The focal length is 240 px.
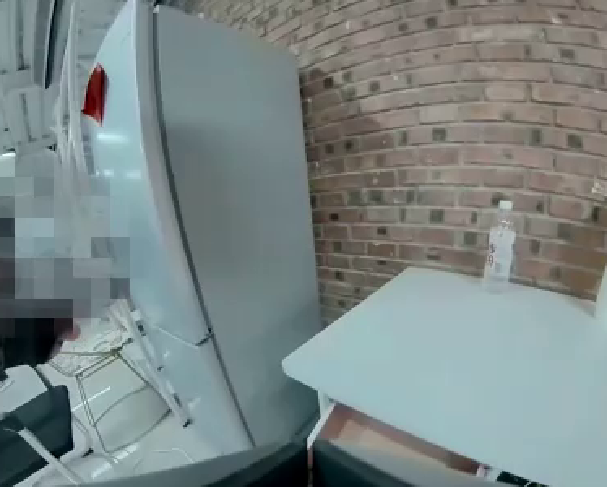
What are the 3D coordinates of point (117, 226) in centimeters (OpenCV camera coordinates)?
(-55.2, -8.0, 66.5)

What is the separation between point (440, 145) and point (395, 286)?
420 millimetres

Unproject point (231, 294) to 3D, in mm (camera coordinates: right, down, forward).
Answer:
(-189, 127, 619)

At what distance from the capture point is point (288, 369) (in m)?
0.34

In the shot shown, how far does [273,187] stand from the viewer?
0.74m

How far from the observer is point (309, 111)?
2.926 feet

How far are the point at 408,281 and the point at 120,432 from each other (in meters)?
1.54

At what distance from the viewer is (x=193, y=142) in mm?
537

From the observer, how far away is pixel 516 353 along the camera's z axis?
0.30 m

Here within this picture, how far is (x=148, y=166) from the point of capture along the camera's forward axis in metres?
0.46

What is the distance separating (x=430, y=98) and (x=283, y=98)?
0.43 m

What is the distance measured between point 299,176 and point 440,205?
44.9cm

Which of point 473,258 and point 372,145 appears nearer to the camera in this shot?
point 473,258

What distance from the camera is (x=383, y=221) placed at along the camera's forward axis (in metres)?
0.80

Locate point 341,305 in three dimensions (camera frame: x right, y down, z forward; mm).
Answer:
(157, 253, 979)

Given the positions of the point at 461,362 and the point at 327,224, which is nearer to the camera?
the point at 461,362

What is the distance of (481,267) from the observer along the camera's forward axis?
62.0 cm

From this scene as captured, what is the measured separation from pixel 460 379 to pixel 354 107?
0.81 meters

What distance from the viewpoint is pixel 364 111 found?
0.77 meters

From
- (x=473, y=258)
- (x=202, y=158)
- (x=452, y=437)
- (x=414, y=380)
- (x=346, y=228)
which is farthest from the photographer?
(x=346, y=228)

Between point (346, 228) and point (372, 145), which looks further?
point (346, 228)

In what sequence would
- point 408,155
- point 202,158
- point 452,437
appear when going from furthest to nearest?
1. point 408,155
2. point 202,158
3. point 452,437

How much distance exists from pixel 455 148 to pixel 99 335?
5.738 ft
